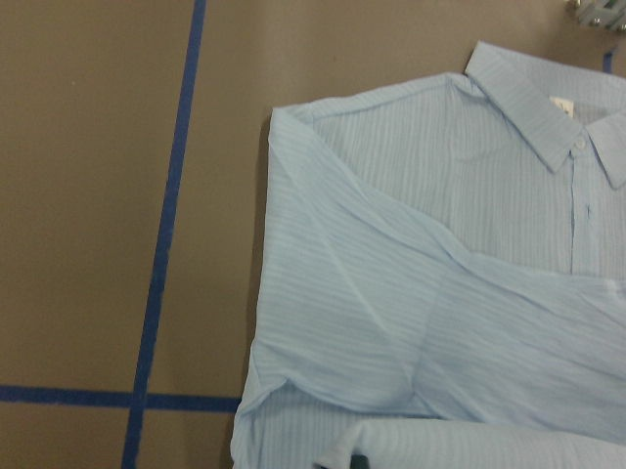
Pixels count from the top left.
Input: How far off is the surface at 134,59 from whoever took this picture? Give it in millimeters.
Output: From where the picture was taken, the surface at 134,59 is about 364 mm away.
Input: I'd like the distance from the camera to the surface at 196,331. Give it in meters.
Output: The surface at 196,331 has a depth from the camera of 0.315 m.
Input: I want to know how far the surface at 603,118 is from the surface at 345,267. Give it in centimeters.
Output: The estimated distance from the surface at 345,267 to the surface at 603,118 is 29.8 cm.
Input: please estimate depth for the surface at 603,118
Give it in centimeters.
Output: The surface at 603,118 has a depth from the camera of 43.1 cm.
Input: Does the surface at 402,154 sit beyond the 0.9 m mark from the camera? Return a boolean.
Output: False
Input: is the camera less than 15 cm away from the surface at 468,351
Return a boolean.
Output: False
